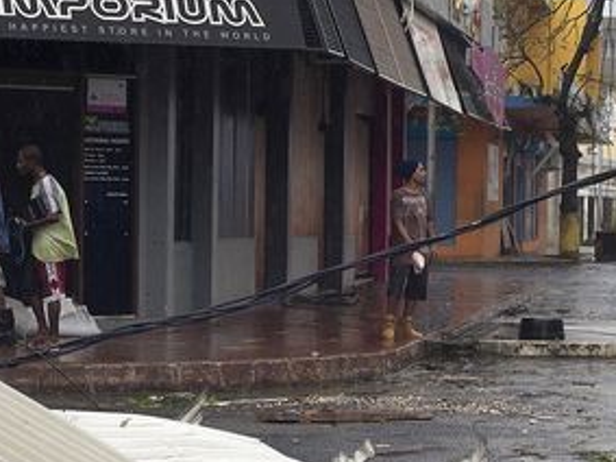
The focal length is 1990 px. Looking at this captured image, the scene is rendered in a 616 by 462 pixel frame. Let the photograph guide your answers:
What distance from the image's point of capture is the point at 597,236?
51177mm

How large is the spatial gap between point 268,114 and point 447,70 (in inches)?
339

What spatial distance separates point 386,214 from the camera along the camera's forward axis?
3063 centimetres

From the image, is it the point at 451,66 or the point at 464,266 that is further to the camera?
the point at 464,266

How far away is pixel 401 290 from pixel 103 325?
2936mm

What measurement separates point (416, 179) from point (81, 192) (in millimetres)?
3349

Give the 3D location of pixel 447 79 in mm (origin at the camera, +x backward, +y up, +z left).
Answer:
(-31485, 2376, -2187)

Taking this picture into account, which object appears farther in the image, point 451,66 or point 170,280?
point 451,66

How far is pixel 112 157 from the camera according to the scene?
19196mm

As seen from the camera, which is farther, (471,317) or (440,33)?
(440,33)

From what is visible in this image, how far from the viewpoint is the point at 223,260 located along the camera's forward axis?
21.1 m

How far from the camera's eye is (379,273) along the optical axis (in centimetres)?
2948

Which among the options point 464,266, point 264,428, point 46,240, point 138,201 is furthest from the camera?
point 464,266

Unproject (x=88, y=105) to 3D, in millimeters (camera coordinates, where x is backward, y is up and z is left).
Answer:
(-18987, 1197, 2102)

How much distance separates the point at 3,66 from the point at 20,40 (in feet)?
1.93

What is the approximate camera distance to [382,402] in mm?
13841

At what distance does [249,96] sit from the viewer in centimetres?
2291

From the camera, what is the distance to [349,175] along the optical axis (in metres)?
28.2

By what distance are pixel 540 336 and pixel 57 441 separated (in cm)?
1513

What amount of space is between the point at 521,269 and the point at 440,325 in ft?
70.8

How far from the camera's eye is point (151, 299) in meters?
19.3

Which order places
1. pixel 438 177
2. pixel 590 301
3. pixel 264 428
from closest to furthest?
pixel 264 428
pixel 590 301
pixel 438 177

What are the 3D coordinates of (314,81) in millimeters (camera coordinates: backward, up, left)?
(-26096, 1947, -83)
